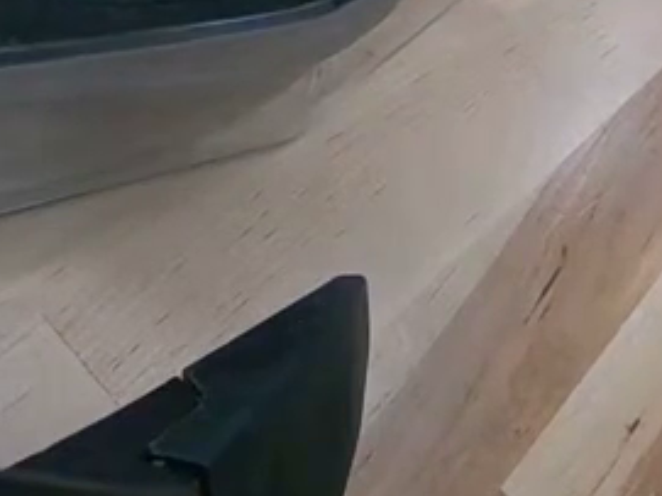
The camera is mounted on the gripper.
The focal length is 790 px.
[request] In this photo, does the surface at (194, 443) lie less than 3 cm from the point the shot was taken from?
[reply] no
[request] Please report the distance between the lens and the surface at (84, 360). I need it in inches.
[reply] 6.1 in
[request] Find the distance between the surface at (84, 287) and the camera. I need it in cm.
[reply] 15.8 cm
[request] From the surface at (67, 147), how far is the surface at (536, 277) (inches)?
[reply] 4.3 in
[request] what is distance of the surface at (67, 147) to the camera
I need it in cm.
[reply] 16.4 cm
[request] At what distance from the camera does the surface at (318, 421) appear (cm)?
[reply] 8.7 cm
